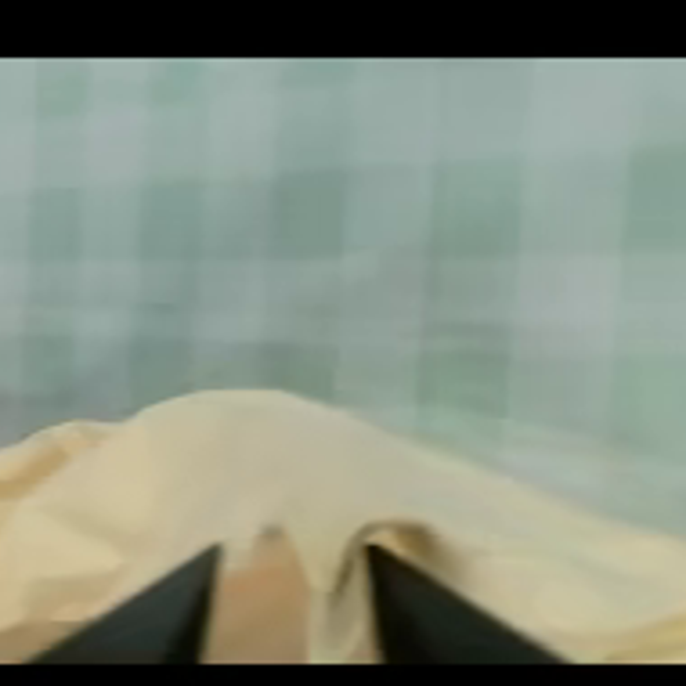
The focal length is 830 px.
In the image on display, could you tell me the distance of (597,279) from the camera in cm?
34.2

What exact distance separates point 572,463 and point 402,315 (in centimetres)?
9.6

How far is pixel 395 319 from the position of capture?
1.231 feet

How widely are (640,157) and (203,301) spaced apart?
20.8 centimetres

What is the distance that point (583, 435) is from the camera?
0.341 metres

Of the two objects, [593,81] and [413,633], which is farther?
[593,81]

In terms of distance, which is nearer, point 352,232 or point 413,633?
point 413,633

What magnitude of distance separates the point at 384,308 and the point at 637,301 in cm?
10.5

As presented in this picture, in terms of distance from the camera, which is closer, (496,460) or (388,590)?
(388,590)

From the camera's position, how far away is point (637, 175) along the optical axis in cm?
33.9

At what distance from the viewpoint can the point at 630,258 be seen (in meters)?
0.338

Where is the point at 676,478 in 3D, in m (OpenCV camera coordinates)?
(0.128, 0.053, 0.326)

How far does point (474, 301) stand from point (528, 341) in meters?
0.029

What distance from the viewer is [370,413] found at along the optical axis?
1.241 ft

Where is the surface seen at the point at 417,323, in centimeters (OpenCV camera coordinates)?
(3.3, -0.9, 37.1)

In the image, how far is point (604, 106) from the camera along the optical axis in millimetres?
347

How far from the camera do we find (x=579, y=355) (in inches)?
13.51

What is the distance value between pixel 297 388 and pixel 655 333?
6.17 inches

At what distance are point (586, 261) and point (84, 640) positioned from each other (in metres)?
0.266

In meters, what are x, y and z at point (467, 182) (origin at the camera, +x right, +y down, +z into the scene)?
(0.053, -0.069, 0.367)

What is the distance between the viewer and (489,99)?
1.206 feet
